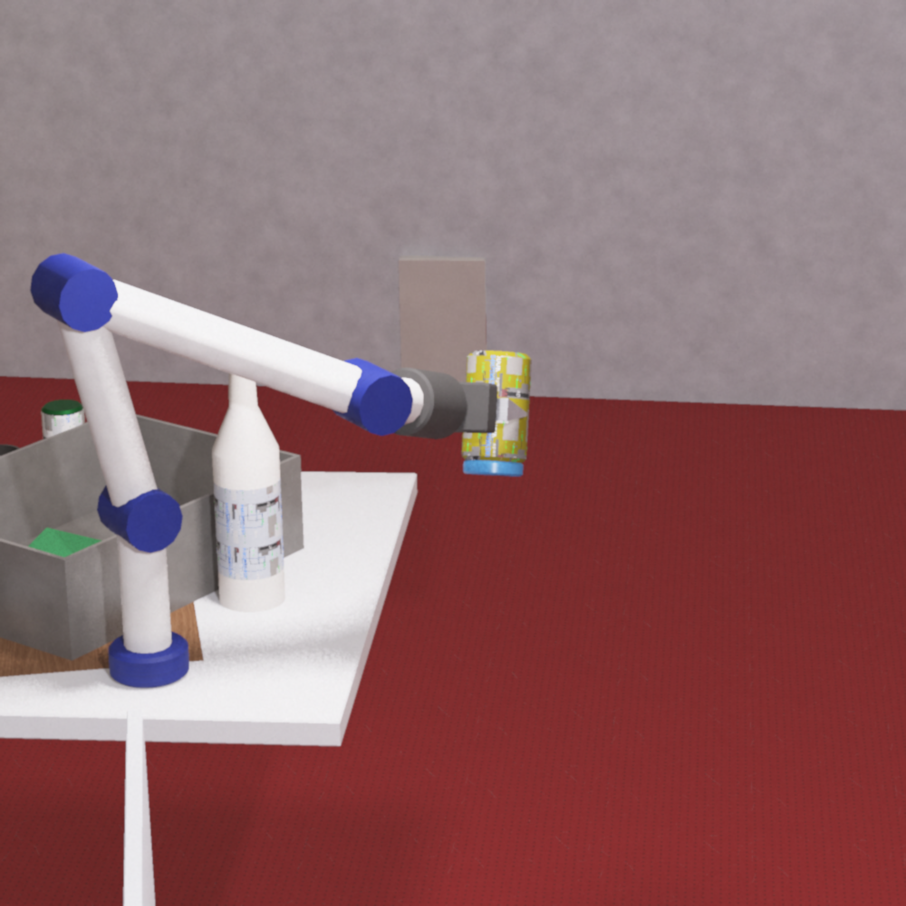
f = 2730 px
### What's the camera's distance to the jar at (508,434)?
3.11 m

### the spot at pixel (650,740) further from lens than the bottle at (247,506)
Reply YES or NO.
YES

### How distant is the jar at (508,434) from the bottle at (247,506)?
0.31 m

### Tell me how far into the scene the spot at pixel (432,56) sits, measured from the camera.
6.17 m

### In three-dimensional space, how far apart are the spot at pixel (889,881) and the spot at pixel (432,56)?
2.61 m

